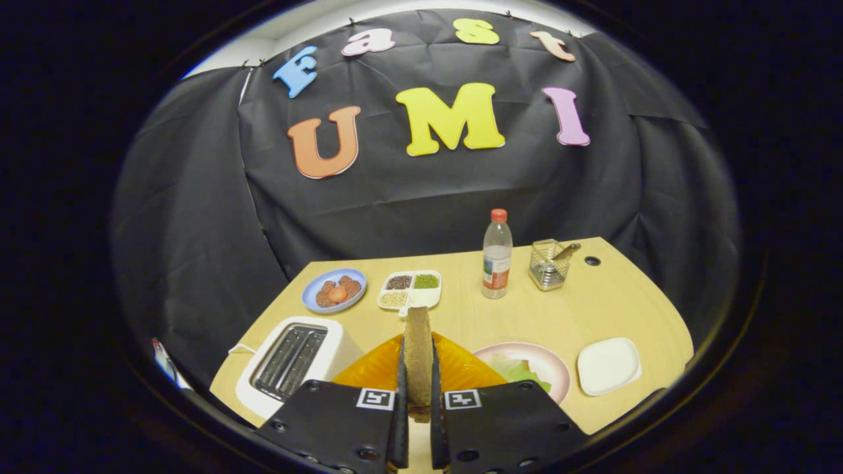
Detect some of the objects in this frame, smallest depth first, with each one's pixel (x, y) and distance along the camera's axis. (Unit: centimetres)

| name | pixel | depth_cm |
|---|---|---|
| pink plate | [548, 367] | 24.4 |
| green lettuce leaf | [512, 370] | 25.4 |
| clear plastic bottle | [498, 239] | 40.9 |
| metal wire basket | [548, 274] | 44.2 |
| white divided tray | [427, 297] | 49.9 |
| blue plate | [309, 293] | 54.5 |
| yellow letter M | [472, 108] | 60.9 |
| orange letter U | [308, 160] | 70.9 |

